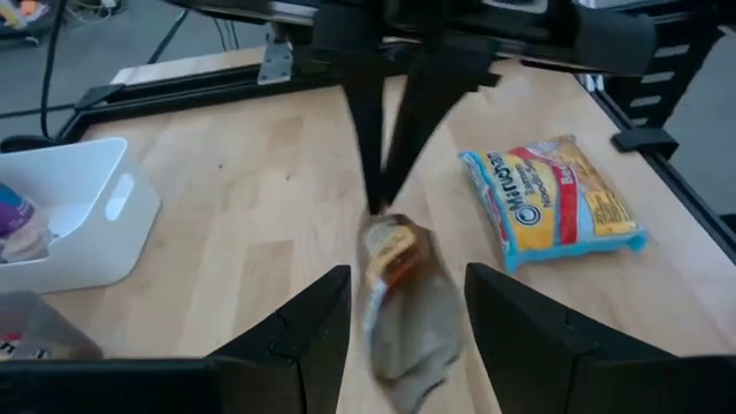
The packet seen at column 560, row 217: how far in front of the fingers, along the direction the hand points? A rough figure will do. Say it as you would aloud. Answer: one hundred eighty-eight millimetres
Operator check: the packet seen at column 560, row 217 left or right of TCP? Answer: right
